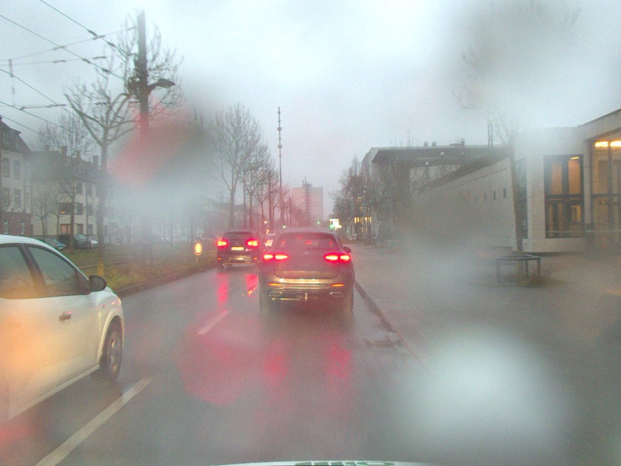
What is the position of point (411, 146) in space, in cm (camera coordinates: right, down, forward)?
(697, -568, 4340)

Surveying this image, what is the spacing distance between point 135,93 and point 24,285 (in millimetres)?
14454

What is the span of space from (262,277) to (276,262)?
14.0 inches

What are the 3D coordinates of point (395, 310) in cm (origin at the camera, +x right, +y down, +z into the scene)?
(162, 140, 1195)

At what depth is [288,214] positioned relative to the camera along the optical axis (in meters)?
11.4

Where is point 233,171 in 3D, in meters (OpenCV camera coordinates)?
(-5.37, -4.11, 43.50)

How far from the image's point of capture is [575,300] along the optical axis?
12.1 meters

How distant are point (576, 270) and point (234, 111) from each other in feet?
97.7

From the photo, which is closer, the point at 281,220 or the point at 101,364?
the point at 101,364

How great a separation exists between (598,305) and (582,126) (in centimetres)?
1959

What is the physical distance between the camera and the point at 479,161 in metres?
48.6

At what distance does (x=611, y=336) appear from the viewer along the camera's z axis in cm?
827

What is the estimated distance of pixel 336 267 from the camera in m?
11.4

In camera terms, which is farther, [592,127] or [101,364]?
[592,127]

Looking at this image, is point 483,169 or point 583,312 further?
point 483,169

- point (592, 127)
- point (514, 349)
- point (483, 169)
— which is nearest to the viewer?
point (514, 349)

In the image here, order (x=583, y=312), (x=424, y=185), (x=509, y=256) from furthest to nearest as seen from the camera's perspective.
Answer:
(x=424, y=185), (x=509, y=256), (x=583, y=312)

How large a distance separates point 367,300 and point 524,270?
19.8ft

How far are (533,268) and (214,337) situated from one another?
9587 mm

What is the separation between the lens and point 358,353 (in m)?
11.3

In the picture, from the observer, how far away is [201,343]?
880cm

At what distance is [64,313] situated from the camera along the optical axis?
5.14 meters

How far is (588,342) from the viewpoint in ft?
26.2
